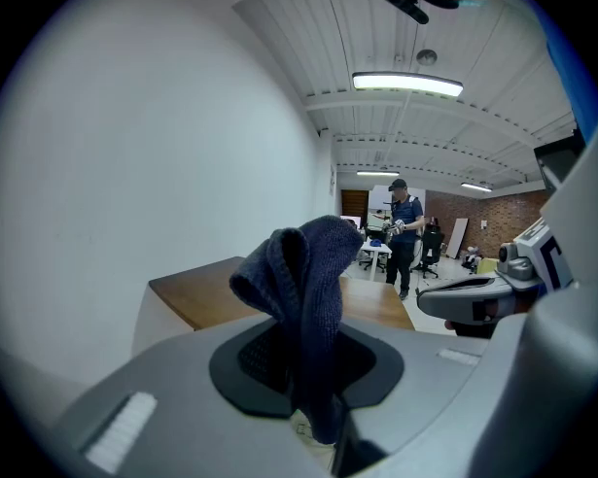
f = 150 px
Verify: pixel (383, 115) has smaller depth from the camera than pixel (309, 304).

no

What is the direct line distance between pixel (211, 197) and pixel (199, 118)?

around 0.435 m

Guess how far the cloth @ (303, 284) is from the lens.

around 0.079 m

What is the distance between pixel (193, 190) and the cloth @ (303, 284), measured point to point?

around 0.804 m

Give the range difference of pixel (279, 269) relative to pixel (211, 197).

around -0.650 m

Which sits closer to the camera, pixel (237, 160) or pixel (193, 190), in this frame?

pixel (193, 190)

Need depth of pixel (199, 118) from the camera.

around 0.543 m

